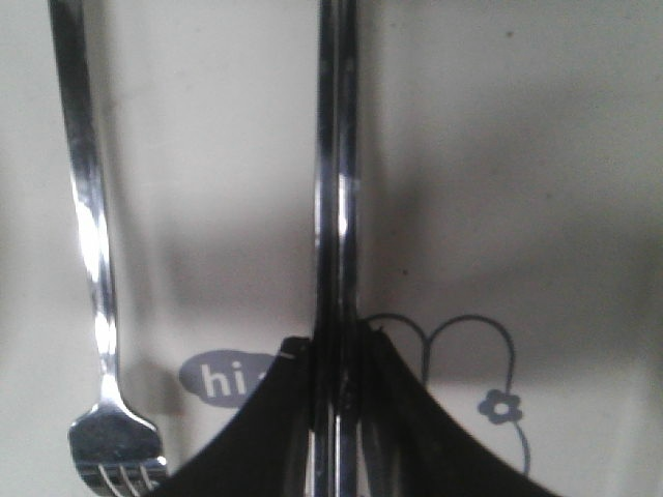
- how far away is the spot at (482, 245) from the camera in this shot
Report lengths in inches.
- Roughly 5.0in.
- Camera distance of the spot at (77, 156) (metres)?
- 0.121m.
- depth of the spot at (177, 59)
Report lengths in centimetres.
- The camera is 11.6cm from the spot at (177, 59).
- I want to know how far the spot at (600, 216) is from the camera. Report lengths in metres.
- 0.124m or so.
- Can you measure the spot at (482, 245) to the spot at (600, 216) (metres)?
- approx 0.028m
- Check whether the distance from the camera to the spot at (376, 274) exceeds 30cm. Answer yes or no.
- No.
